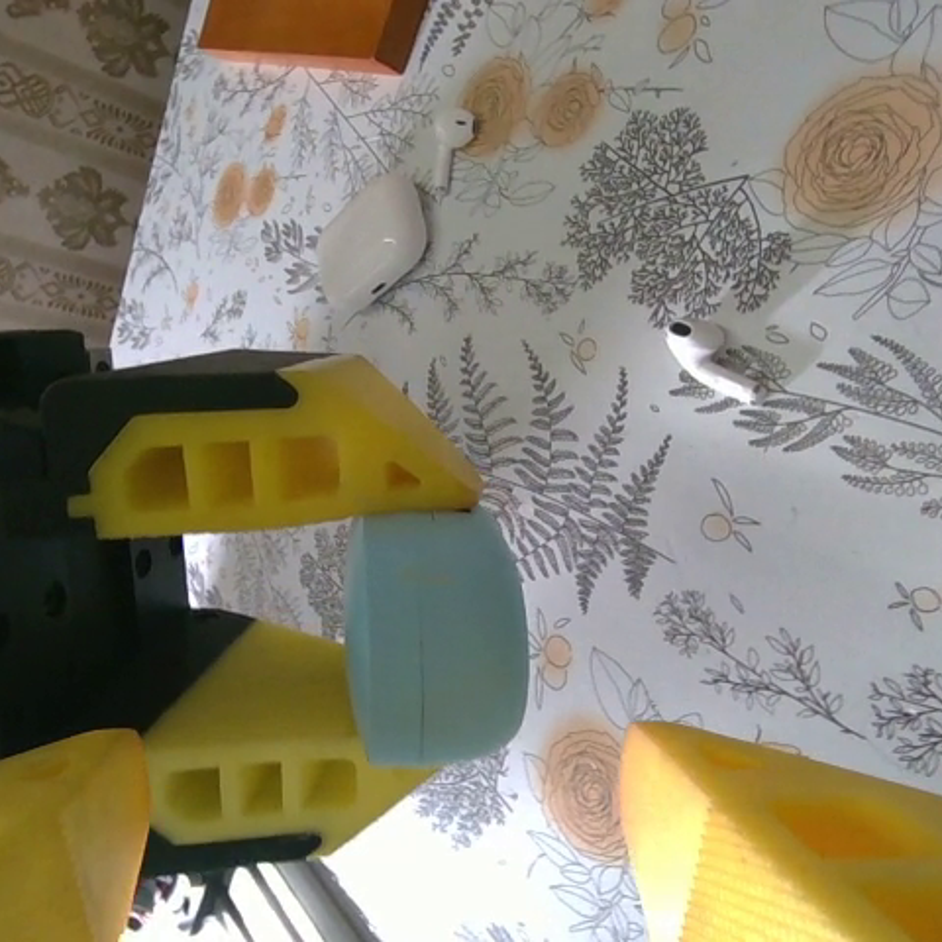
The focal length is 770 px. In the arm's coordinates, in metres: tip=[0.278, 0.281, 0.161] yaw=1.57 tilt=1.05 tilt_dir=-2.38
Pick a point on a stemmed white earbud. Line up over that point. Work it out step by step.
Stemmed white earbud: pixel (715, 358)
Where the gripper would land: (849, 702)
Error right in the image ≈ -0.020 m
Error up in the image ≈ 0.095 m
Image right, in the arm's axes = (cos(yaw), sin(yaw)) = (cos(1.57), sin(1.57)) = (0.001, 1.000)
Image up, in the arm's axes = (-sin(yaw), cos(yaw)) = (-1.000, 0.001)
Move = error right × image right + error up × image up = -0.020 × (0.001, 1.000) + 0.095 × (-1.000, 0.001) = (-0.095, -0.020) m
Target = tip + move = (0.278, 0.281) + (-0.095, -0.020) = (0.183, 0.261) m
Length of the move = √((-0.095)² + (-0.020)²) = 0.097 m
Lined up before the move (within 0.02 m)? 0.097 ≥ 0.02, so no
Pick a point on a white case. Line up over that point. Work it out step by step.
White case: pixel (373, 240)
Where the gripper would land: (849, 702)
Error right in the image ≈ -0.146 m
Error up in the image ≈ 0.183 m
Image right, in the arm's axes = (cos(yaw), sin(yaw)) = (cos(1.57), sin(1.57)) = (0.001, 1.000)
Image up, in the arm's axes = (-sin(yaw), cos(yaw)) = (-1.000, 0.001)
Move = error right × image right + error up × image up = -0.146 × (0.001, 1.000) + 0.183 × (-1.000, 0.001) = (-0.183, -0.146) m
Target = tip + move = (0.278, 0.281) + (-0.183, -0.146) = (0.095, 0.135) m
Length of the move = √((-0.183)² + (-0.146)²) = 0.234 m
Lined up before the move (within 0.02 m)? 0.234 ≥ 0.02, so no
